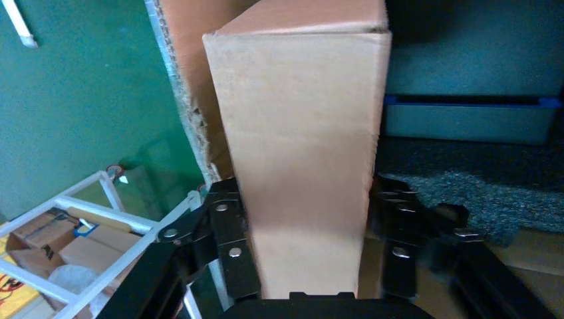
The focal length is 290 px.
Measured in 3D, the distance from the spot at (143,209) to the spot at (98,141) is 1.9 feet.
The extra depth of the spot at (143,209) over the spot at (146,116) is 1.9 feet.
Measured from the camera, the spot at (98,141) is 6.1 feet away.
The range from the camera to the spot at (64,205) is 4.6 feet.
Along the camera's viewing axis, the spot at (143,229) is 3.9 feet out.
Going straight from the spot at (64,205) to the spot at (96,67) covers 2.4 feet.
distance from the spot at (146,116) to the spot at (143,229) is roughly 2.2 feet
